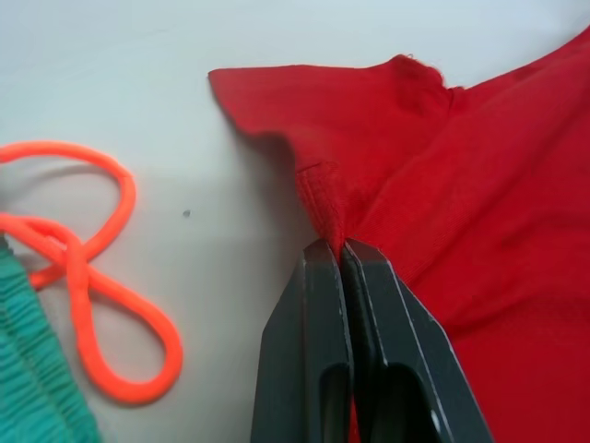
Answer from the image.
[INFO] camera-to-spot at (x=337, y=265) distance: 8.2 centimeters.
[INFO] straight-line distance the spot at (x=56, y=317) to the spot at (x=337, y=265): 8.1 centimeters.
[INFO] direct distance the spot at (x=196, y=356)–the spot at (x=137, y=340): 1.8 centimeters.
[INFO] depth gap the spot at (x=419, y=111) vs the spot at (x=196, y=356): 6.5 centimeters.
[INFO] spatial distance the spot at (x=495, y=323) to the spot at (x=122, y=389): 10.9 centimeters.
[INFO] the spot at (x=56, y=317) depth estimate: 10.1 centimeters.
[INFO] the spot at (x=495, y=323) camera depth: 11.1 centimeters.
